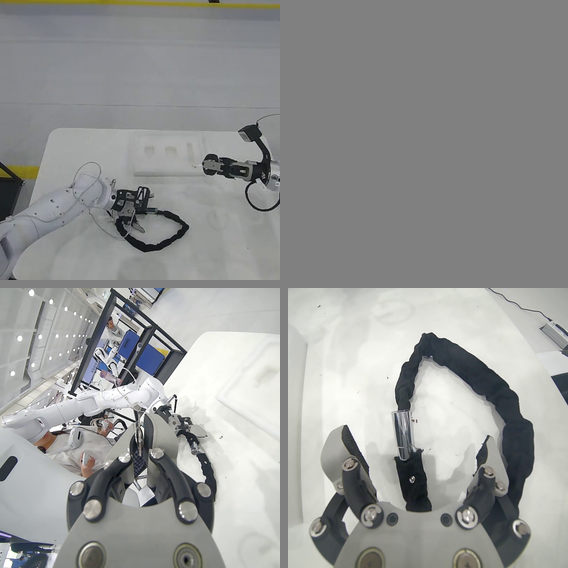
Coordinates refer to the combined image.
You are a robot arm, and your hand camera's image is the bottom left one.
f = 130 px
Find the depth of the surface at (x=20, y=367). From the lens, the surface at (x=20, y=367) is about 375.8 cm away.
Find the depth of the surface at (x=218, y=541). From the lens, the surface at (x=218, y=541) is about 26.1 cm away.
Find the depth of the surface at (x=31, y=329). From the lens, the surface at (x=31, y=329) is about 334.6 cm away.
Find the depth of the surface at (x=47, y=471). From the lens, the surface at (x=47, y=471) is about 38.1 cm away.
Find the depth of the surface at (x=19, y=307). From the lens, the surface at (x=19, y=307) is about 262.1 cm away.
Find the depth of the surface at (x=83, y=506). From the lens, the surface at (x=83, y=506) is about 6.6 cm away.
